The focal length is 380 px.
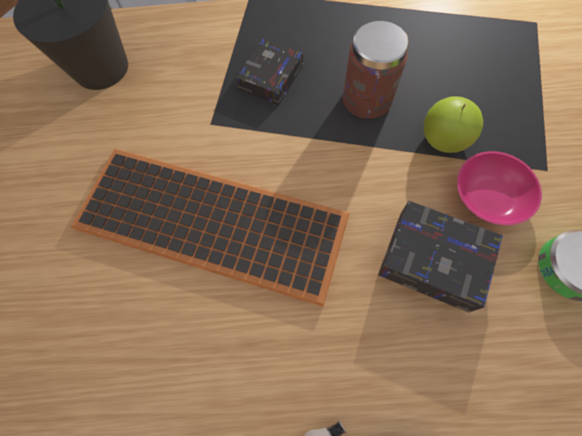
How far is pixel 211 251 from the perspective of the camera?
496mm

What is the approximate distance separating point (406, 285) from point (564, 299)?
0.649 ft

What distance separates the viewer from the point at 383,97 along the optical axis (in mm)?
535

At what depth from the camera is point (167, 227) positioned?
1.675 ft

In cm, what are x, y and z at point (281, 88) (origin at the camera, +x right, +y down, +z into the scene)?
(-1.5, -19.6, 57.6)

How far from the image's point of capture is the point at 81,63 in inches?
21.84

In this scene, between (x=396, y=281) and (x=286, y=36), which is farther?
(x=286, y=36)

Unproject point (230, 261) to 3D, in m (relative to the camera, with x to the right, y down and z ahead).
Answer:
(-0.077, 0.056, 0.491)

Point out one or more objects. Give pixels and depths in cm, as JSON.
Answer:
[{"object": "bowl", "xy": [499, 188], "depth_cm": 53.2}, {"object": "box", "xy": [441, 257], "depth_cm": 45.6}, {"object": "keyboard", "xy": [216, 225], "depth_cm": 51.0}]

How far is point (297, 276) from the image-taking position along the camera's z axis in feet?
1.579

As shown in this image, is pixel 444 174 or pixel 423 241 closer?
pixel 423 241

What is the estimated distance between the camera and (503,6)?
66.4 cm

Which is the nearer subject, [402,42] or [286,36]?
[402,42]

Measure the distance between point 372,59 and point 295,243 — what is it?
0.252 m

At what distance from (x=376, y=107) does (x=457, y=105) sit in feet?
0.358

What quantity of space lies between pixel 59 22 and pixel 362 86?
422mm

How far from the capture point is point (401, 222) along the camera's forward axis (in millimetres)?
473

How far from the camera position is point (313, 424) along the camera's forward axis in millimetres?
435
